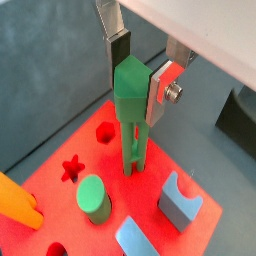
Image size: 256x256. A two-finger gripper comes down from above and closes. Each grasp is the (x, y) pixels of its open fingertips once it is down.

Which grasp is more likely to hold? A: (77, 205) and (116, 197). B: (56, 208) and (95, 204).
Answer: A

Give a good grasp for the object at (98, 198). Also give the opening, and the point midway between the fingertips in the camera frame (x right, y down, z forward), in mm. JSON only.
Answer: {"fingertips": [[78, 223], [112, 185]], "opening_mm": 54, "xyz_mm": [-36, 72, 201]}

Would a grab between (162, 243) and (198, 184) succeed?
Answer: Yes

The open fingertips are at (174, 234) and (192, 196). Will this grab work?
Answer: Yes

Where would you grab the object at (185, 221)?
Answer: [[165, 225], [184, 192]]

